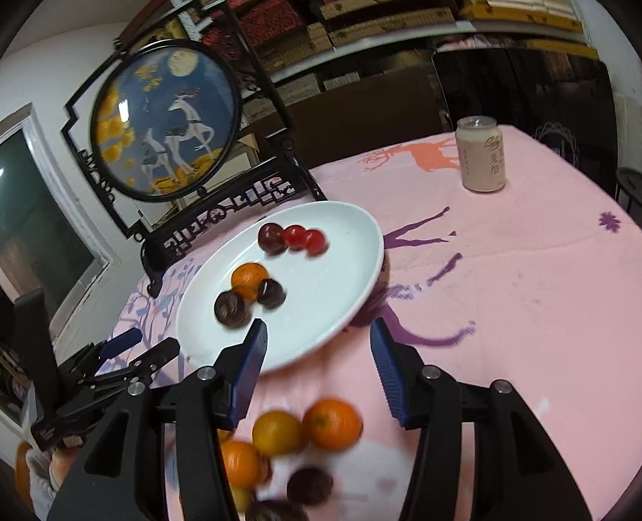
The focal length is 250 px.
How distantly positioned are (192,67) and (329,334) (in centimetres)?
45.2

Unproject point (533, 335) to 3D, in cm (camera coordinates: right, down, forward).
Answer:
(15.5, 5.5, 13.1)

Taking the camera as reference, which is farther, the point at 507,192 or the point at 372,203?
the point at 372,203

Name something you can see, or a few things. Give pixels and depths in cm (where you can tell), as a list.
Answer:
- dark plum (309, 486)
- pale drink can (481, 154): 23.6 cm
- white plate (323, 300): 24.2 cm

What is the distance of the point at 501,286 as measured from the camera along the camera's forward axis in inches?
6.82

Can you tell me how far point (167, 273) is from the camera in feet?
1.529

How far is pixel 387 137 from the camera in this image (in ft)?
3.116

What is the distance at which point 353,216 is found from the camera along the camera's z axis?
29.2 centimetres

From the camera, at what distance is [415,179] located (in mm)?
354

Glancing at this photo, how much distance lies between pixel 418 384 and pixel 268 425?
0.377 feet

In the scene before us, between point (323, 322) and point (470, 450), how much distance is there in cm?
16.1

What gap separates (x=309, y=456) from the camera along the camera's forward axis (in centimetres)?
13.9

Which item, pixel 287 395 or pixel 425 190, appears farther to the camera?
pixel 425 190

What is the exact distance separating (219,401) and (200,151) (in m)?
0.428

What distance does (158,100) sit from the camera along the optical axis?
0.302 meters

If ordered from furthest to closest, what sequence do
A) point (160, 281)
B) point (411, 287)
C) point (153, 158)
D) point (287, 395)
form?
point (160, 281), point (153, 158), point (411, 287), point (287, 395)

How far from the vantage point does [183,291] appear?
0.380 metres

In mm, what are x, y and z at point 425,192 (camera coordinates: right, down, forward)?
(142, -93, 318)
